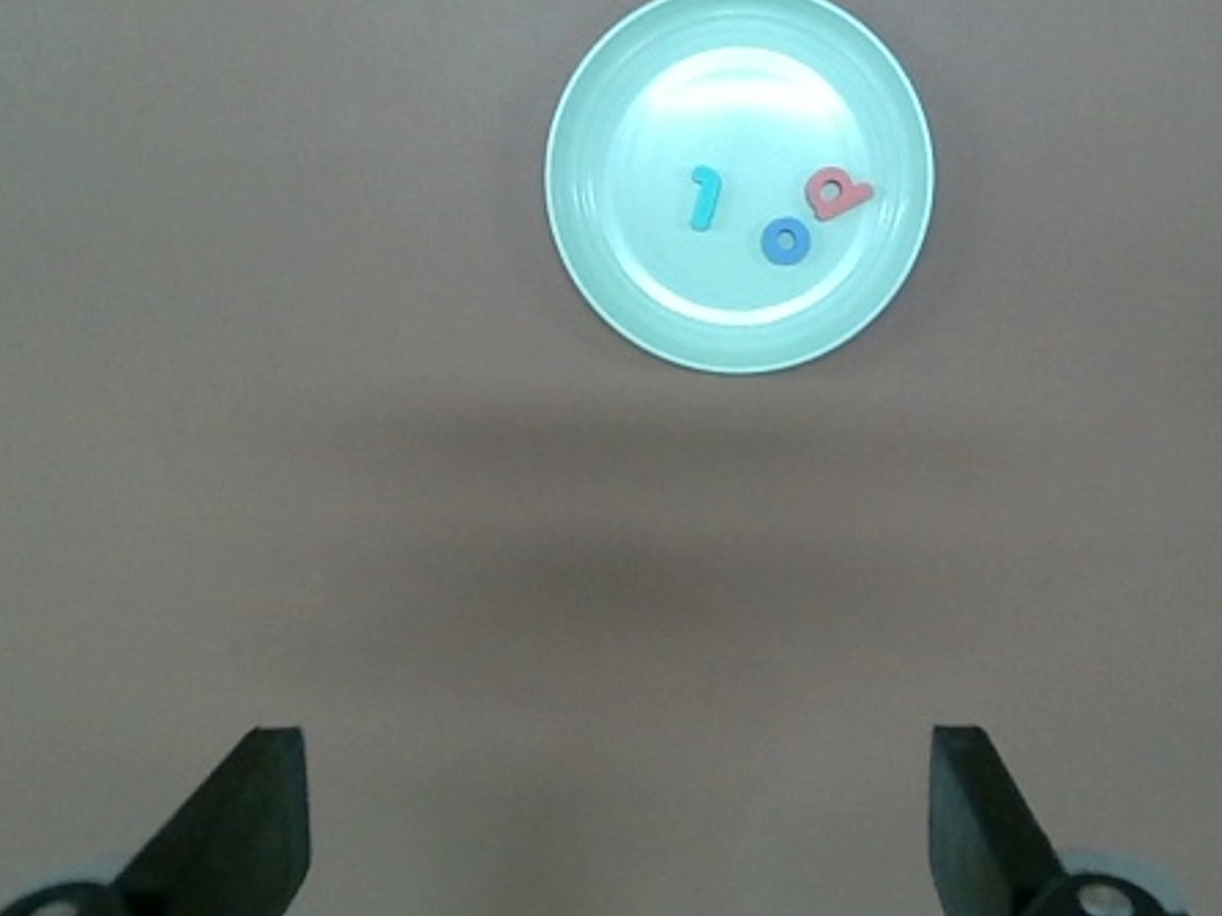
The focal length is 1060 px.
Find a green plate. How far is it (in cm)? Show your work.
Position in the image: (682, 91)
Edge pixels: (545, 177), (936, 177)
Size in pixels = 936 - 545 = 391 px
Actual size: about 19.9 cm
Depth = focal length * actual size / size in pixels = 1060 * 19.9 / 391 = 53.9 cm
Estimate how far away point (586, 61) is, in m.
0.53
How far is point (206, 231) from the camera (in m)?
0.57
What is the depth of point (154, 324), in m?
0.58
